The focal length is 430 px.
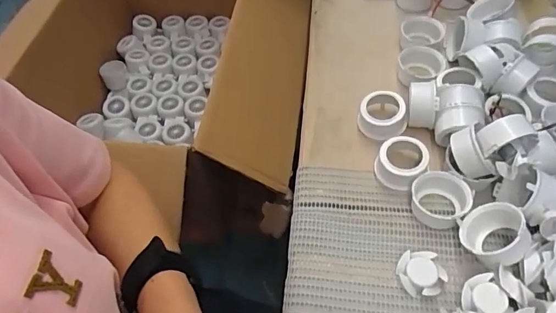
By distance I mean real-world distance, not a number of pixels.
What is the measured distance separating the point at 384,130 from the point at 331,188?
0.09 m

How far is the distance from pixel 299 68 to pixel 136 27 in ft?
1.35

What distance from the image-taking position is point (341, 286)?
1.245 feet

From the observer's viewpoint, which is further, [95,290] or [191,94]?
[191,94]

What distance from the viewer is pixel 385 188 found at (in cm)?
43.4

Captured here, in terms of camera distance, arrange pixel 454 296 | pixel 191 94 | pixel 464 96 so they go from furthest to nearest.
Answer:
pixel 191 94
pixel 464 96
pixel 454 296

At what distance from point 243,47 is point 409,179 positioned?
0.76 m

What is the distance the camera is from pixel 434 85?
1.491 feet

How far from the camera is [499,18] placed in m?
0.51

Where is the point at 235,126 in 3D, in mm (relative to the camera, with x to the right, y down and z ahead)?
(-121, -85, 1221)

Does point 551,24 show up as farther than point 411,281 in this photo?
Yes

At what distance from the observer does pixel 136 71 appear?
96.9 cm

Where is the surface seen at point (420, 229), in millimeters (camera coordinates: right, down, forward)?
(135, 69, 407)

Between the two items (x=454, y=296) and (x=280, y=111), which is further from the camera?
(x=280, y=111)

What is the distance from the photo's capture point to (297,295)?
1.235 feet

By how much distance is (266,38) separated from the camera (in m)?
1.06

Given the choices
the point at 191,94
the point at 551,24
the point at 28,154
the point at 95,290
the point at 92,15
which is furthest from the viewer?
the point at 92,15

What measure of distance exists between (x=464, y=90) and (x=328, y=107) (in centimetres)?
14.8

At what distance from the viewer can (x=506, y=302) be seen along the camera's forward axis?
343 millimetres

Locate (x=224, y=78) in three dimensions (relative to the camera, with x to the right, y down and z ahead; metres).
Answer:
(-0.144, -0.210, 1.149)

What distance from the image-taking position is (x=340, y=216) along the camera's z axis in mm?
418

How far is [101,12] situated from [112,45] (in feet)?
0.26

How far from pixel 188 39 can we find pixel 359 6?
521mm
